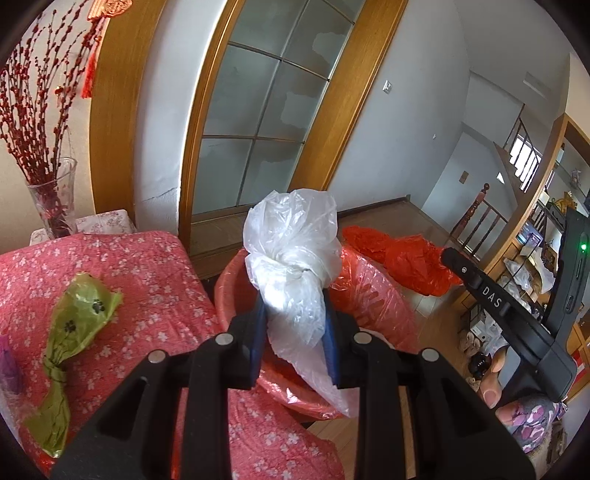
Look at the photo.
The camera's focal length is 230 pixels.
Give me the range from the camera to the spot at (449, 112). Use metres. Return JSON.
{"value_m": 2.406}
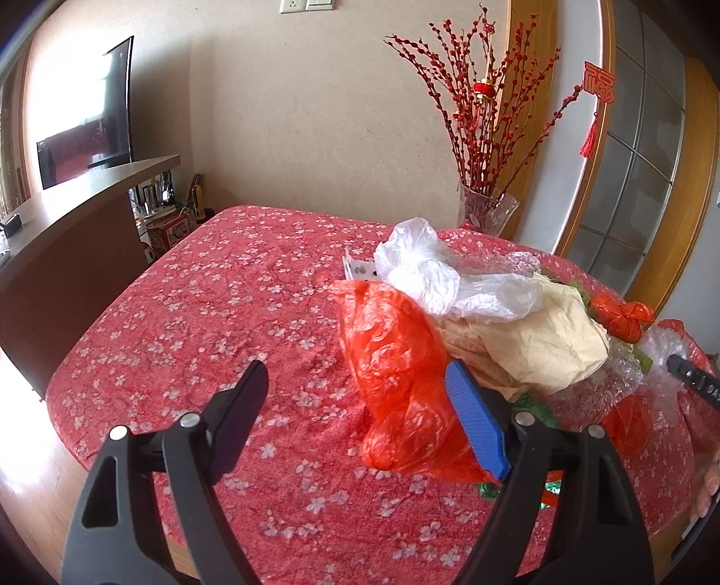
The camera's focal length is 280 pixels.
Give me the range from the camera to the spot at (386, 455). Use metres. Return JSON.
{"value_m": 0.105}
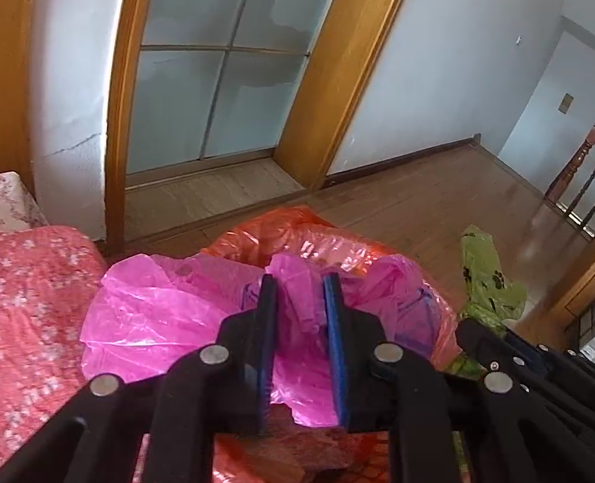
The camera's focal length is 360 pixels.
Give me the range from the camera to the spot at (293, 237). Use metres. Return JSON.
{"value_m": 0.348}
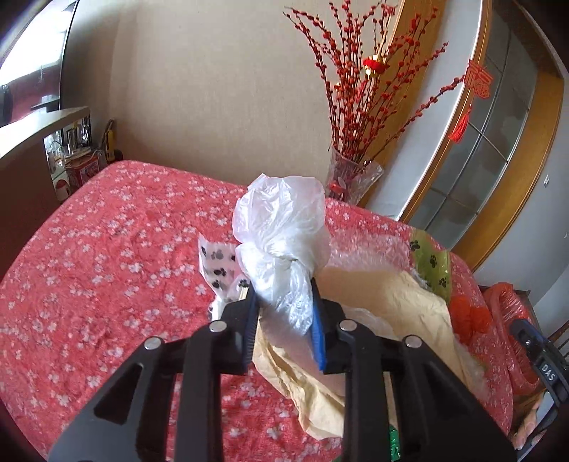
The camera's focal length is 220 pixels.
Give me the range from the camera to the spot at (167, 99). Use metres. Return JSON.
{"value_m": 0.621}
